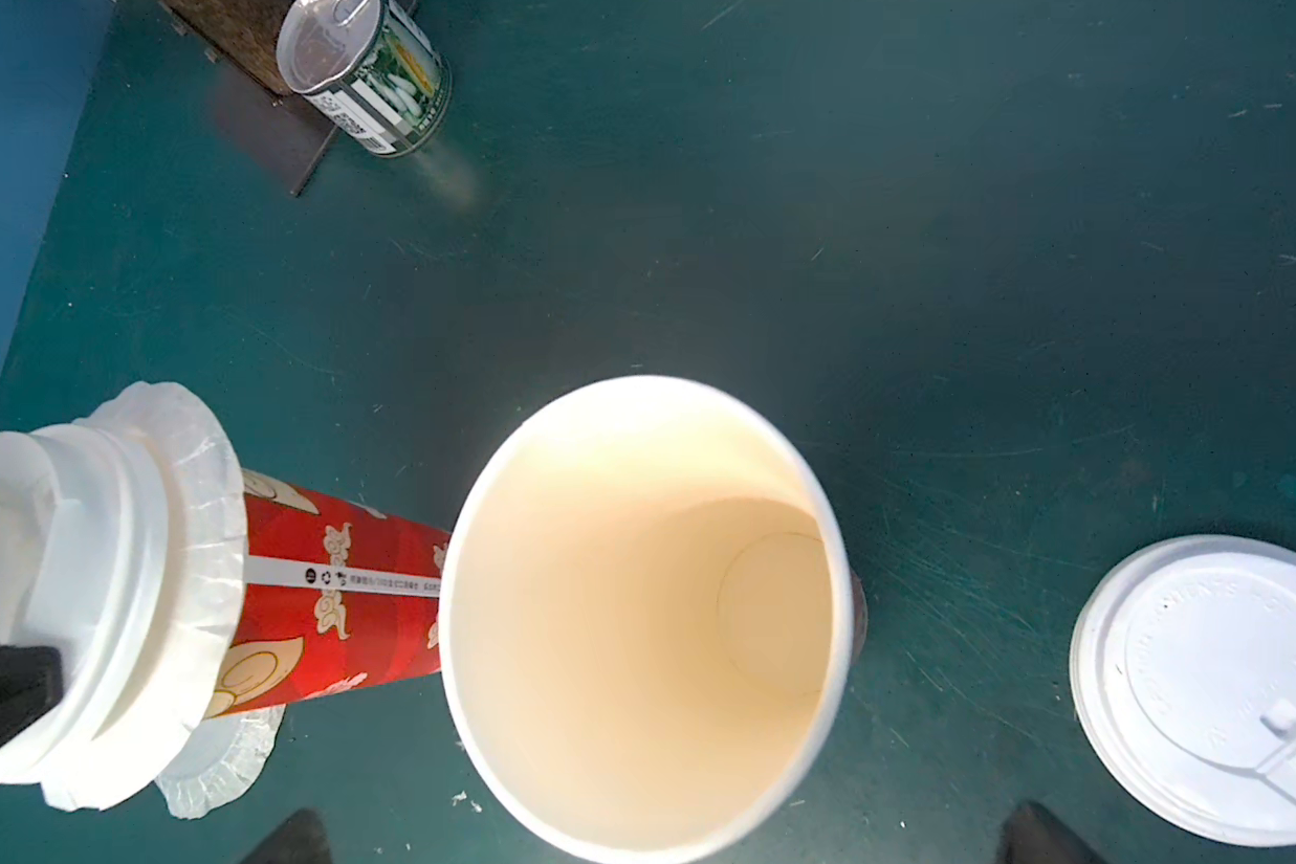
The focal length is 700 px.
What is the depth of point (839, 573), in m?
0.129
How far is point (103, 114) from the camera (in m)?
0.590
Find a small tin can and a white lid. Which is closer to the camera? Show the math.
Small tin can: at (358, 58), depth: about 38.0 cm
White lid: at (1246, 699), depth: about 22.3 cm
Comparison: 22.3 < 38.0
Closer: white lid
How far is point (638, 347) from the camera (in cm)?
34.9
